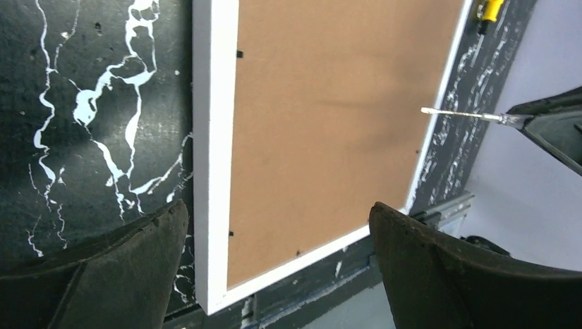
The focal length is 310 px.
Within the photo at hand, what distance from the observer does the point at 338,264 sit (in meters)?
0.45

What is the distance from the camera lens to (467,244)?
0.09 metres

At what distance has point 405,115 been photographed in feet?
1.22

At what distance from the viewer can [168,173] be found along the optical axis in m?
0.22

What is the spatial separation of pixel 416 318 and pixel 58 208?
0.20 meters

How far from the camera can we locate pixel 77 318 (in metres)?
0.07

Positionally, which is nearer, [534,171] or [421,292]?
[421,292]

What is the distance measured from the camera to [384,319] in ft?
2.23

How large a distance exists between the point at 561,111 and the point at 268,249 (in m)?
0.26

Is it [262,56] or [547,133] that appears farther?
[547,133]

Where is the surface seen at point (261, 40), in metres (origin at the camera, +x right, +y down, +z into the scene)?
(-0.020, -0.084, 0.207)

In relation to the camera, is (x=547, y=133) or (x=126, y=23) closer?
(x=126, y=23)

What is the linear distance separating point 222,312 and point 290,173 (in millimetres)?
170

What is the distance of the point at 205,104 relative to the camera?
197 mm

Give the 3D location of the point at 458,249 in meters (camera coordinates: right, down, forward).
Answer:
(0.047, 0.024, 0.087)

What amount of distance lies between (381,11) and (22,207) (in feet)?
1.00

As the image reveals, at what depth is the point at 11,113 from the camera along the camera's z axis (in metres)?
0.15
